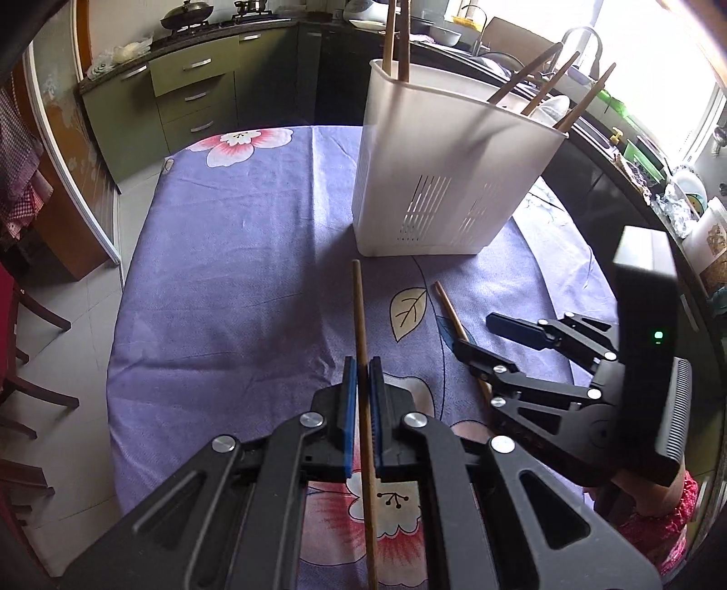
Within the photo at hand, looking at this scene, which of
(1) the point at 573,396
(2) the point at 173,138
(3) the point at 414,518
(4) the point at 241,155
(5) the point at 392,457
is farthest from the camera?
(2) the point at 173,138

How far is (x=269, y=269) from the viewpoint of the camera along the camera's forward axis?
227mm

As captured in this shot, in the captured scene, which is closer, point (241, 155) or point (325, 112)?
point (241, 155)

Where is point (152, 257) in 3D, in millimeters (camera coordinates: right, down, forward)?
(-204, -39, 215)

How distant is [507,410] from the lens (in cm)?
12.2

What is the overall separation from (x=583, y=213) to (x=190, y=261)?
89.5cm

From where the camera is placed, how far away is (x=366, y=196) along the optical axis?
0.615 feet

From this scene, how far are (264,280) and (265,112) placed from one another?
1.778 m

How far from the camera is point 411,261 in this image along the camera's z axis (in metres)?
0.251

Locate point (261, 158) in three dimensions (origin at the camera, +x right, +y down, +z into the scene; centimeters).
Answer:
(-12.5, -17.4, 30.3)

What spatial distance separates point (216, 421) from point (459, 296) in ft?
0.728

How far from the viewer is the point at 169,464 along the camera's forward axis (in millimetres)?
137

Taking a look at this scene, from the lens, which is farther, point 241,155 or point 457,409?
point 241,155

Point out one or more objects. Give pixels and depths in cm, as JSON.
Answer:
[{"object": "wooden chopstick", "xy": [360, 319], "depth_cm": 14.2}, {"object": "white utensil holder", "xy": [450, 173], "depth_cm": 16.6}]

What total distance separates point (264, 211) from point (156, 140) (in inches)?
62.51

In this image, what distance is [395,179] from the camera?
16.8 cm

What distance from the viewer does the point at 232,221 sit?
24.8 cm

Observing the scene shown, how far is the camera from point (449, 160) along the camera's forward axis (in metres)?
0.156
